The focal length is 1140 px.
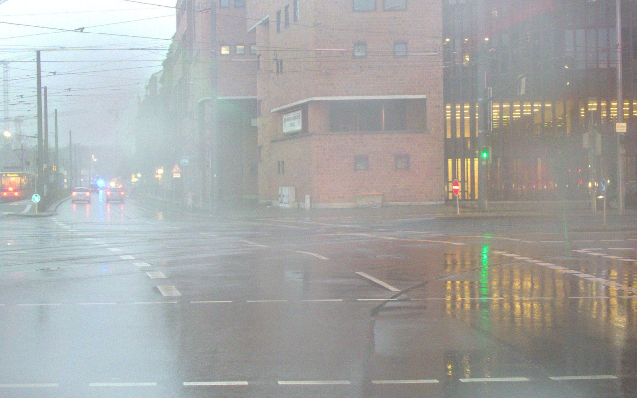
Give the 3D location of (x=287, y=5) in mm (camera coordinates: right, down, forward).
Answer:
(-1925, -12737, 76747)

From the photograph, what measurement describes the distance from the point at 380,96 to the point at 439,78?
3641mm

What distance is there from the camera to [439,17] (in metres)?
66.5

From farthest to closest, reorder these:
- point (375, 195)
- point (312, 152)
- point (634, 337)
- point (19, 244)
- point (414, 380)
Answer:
point (312, 152) > point (375, 195) > point (19, 244) > point (634, 337) > point (414, 380)

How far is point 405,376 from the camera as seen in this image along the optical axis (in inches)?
344

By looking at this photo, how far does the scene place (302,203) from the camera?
70.8 metres

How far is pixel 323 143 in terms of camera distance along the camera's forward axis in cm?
6708

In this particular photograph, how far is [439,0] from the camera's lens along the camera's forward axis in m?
66.6

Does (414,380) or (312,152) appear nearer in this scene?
(414,380)

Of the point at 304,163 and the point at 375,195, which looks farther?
the point at 304,163

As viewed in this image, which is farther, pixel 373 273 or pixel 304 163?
pixel 304 163

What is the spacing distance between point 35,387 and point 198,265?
71516 mm

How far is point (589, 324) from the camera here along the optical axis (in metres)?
42.3

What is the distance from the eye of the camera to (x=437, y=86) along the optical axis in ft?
219

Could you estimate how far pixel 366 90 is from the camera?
66871 millimetres

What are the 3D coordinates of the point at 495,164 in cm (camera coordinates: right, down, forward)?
(921, -158, 5847)

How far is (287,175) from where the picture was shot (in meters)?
77.1

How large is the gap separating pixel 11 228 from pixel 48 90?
7.12 meters

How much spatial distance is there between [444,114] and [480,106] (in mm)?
2117

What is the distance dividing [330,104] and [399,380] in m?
60.3

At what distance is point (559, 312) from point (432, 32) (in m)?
27.7

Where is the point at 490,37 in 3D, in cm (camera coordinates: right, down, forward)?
(896, -804, 5862)

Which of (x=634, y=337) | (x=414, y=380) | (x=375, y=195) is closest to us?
(x=414, y=380)
